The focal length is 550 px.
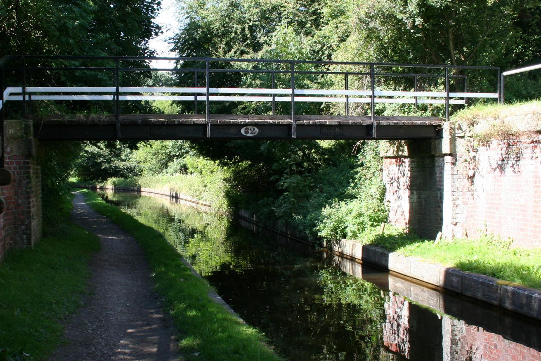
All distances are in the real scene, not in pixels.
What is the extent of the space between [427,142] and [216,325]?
881cm

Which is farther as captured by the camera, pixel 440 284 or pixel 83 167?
pixel 83 167

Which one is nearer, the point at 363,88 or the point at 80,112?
the point at 80,112

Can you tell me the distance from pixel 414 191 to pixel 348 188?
349 centimetres

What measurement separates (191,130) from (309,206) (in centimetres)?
755

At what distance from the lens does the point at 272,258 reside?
14983mm

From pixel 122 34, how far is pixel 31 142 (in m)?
6.94

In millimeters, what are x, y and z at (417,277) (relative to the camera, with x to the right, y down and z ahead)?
(3055, 2036, 11717)

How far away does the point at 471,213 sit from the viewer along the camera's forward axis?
1263cm

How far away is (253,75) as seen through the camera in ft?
75.7

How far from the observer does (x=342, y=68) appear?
64.0 feet

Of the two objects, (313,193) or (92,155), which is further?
(92,155)

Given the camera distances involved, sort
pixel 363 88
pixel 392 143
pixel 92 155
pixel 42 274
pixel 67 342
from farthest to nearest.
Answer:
1. pixel 92 155
2. pixel 363 88
3. pixel 392 143
4. pixel 42 274
5. pixel 67 342

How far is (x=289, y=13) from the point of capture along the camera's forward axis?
81.1 feet

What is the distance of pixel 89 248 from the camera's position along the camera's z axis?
40.0 ft

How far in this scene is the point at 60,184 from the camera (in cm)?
1505

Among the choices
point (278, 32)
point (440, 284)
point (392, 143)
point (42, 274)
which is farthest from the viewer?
point (278, 32)

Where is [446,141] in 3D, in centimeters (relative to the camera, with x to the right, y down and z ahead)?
(400, -89, 1292)

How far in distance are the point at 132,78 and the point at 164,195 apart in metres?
28.1

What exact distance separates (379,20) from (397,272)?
23.2 ft

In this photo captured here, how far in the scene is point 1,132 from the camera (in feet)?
25.5

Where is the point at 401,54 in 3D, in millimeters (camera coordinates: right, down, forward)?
(3864, -3715, 16744)

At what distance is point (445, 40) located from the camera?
16.4 metres
